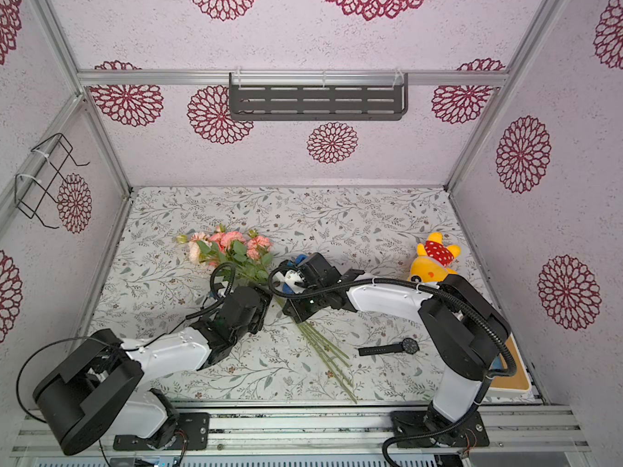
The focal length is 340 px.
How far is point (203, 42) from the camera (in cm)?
89.1
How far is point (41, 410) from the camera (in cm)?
44.0
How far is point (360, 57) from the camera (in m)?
0.927
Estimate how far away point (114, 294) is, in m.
0.975
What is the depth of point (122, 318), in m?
0.924
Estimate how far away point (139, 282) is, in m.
0.997
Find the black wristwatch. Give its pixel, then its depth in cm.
(411, 346), 87.1 cm
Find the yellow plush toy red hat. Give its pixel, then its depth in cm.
(434, 260), 96.4 cm
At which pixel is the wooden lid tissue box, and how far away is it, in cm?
(518, 385), 76.5 cm
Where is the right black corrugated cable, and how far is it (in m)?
(428, 286), 0.543 m
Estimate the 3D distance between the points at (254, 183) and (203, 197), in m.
0.193
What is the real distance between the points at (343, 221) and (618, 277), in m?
0.659
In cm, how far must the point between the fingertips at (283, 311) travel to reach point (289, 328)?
4.8
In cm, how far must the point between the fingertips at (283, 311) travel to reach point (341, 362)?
18.8
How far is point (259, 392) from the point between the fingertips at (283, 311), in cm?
20.1
